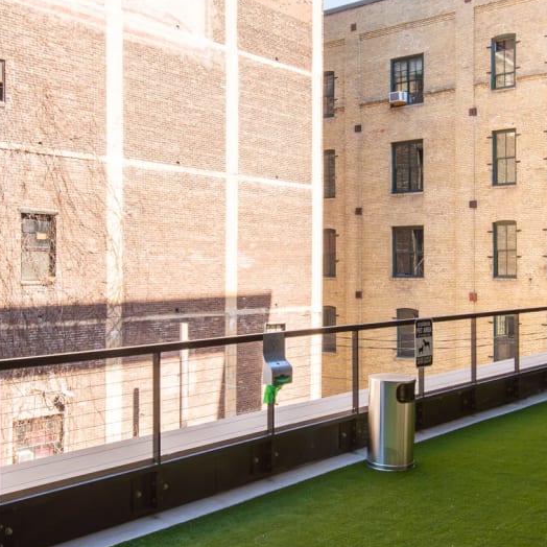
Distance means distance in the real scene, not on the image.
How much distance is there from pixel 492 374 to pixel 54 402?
370 inches

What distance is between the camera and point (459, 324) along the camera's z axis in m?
24.3

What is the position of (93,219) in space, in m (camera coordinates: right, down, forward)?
(-3.88, -1.16, 16.81)

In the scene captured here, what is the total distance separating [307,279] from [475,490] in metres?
16.8

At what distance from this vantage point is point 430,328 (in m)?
7.47

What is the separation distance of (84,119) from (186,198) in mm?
3369

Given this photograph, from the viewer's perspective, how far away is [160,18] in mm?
18411

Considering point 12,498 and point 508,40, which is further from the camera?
point 508,40

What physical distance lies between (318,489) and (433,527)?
1038mm

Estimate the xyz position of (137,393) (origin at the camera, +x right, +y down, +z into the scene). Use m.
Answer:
(-2.66, 2.32, 15.31)

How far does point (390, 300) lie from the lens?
2552cm

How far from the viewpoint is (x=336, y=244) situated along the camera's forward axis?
26.8 metres

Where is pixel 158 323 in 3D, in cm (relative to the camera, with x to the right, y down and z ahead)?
(-269, 115, 1827)

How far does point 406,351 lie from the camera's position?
23.0m

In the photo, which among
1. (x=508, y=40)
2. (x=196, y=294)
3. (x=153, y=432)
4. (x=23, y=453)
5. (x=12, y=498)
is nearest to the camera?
(x=12, y=498)

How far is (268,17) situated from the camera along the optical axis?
845 inches

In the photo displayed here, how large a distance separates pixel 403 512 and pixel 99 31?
1440 centimetres

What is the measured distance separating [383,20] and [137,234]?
1272 centimetres

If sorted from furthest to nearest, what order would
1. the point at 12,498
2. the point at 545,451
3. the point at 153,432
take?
the point at 545,451, the point at 153,432, the point at 12,498

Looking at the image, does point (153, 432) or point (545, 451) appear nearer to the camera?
point (153, 432)

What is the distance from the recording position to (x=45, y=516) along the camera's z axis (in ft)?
14.9

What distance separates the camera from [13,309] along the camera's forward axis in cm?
1547

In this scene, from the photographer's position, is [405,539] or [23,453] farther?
[23,453]
